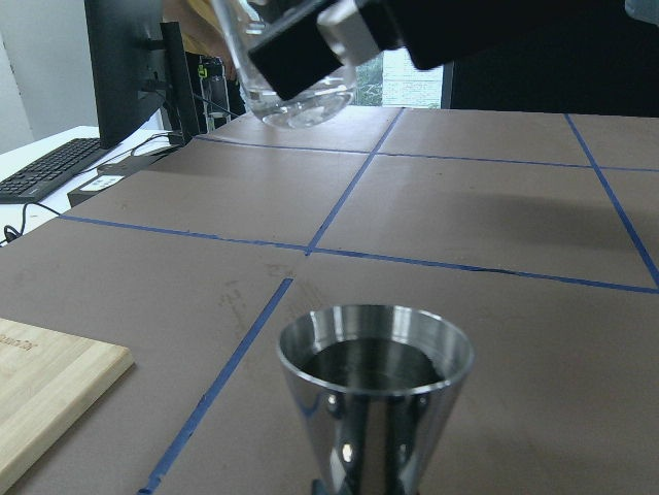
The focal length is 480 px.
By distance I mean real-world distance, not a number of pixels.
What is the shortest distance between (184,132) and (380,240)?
2.336 feet

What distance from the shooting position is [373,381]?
0.136m

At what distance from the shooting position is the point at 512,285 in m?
0.524

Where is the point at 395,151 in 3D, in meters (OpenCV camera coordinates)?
(0.130, -0.196, 0.947)

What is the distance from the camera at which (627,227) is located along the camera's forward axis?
63.5cm

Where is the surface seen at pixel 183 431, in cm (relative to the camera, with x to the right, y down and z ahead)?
(-11.1, 13.7, 36.3)

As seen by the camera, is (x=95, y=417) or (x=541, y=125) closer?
(x=95, y=417)

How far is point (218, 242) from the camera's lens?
2.069ft

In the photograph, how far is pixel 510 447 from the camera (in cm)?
34.3

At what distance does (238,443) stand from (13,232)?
556mm

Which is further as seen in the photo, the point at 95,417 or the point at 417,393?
the point at 95,417

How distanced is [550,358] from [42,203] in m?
1.032

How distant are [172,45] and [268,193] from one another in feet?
1.696

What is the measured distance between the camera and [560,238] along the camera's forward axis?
2.011 feet

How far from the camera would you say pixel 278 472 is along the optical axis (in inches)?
13.01

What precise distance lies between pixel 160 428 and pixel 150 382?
0.179 feet

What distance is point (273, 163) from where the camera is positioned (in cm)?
90.3

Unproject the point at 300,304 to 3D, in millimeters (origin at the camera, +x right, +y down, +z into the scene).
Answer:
(-32, 57, 503)

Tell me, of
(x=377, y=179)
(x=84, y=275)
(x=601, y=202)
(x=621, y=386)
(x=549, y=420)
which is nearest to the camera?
(x=549, y=420)

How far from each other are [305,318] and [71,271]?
0.538 meters

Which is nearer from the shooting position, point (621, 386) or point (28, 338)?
point (621, 386)

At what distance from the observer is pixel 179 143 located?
125.2 centimetres

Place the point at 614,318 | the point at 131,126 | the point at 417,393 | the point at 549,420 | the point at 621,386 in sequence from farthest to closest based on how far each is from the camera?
the point at 131,126
the point at 614,318
the point at 621,386
the point at 549,420
the point at 417,393
